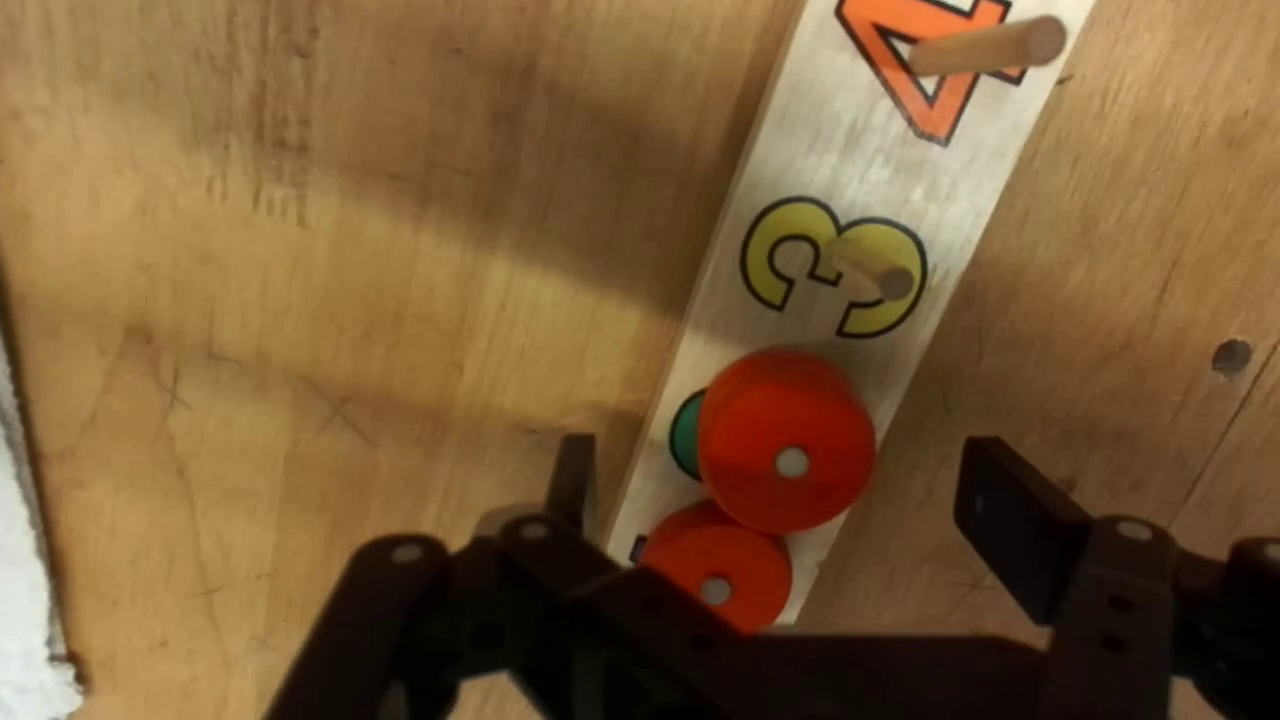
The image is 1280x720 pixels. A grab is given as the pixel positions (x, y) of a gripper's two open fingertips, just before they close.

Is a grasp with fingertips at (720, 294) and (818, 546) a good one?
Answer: Yes

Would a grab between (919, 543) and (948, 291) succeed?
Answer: No

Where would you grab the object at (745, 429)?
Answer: [[655, 474], [901, 377]]

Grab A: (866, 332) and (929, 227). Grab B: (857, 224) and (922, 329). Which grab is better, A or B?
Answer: A

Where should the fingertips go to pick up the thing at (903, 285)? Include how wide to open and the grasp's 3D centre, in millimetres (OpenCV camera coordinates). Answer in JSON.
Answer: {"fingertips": [[858, 333], [924, 219]], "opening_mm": 27, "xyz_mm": [53, -19, 157]}

